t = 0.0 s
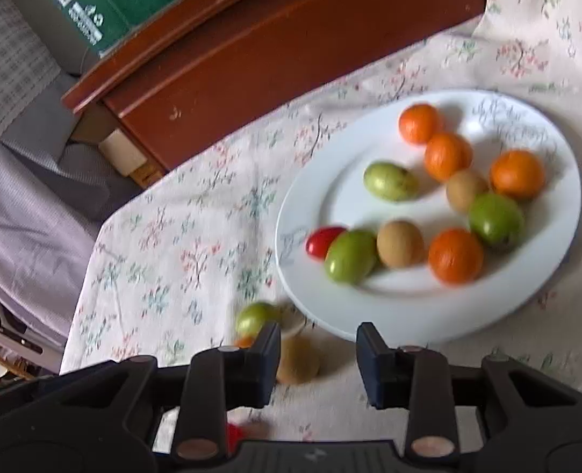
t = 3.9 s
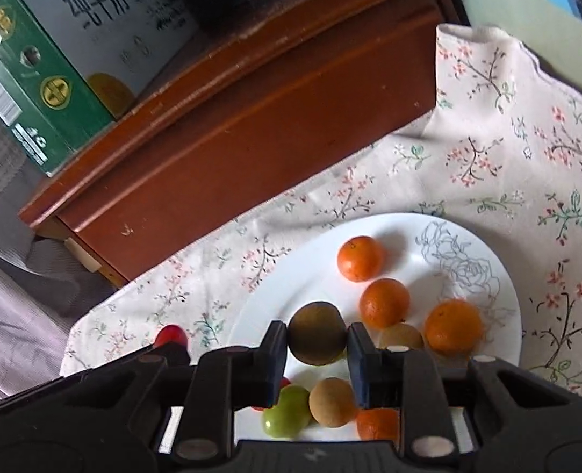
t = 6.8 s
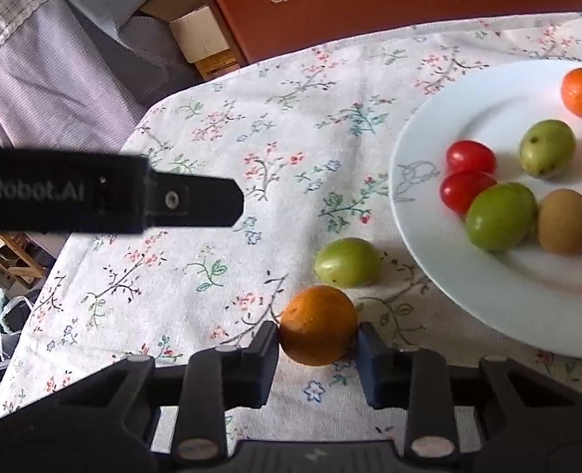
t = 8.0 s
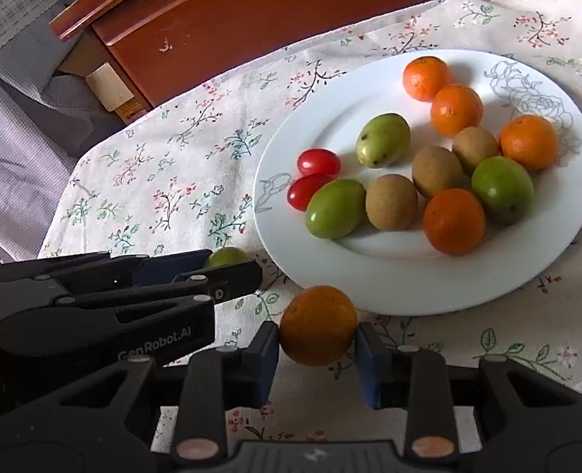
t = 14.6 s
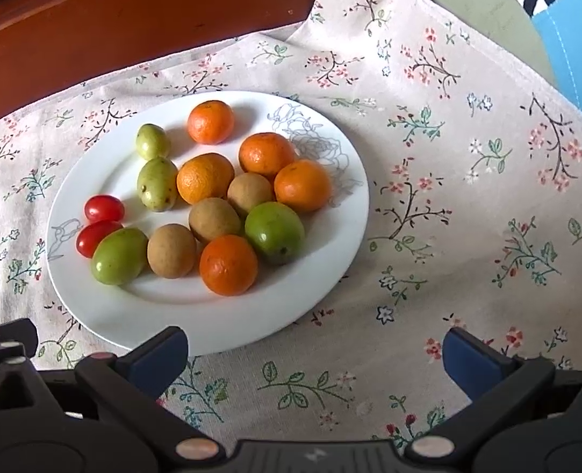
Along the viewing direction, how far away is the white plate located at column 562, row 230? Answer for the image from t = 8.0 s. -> Roughly 153 millimetres.
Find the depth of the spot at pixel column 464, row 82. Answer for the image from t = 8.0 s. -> The depth is 241 millimetres.
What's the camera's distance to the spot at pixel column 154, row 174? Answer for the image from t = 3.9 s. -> Around 366 millimetres.
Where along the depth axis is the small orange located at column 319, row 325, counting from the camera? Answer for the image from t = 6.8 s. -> Depth: 135 millimetres.
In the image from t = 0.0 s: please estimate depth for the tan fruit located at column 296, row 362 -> Estimated at 213 millimetres.
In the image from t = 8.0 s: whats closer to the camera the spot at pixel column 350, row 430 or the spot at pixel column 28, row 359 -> The spot at pixel column 28, row 359 is the nearer one.
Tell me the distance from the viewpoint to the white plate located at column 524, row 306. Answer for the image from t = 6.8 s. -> Approximately 139 millimetres.
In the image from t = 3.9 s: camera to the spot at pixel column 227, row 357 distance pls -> The spot at pixel column 227, row 357 sits about 93 millimetres away.
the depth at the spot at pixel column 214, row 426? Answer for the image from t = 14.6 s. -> 171 millimetres or so.
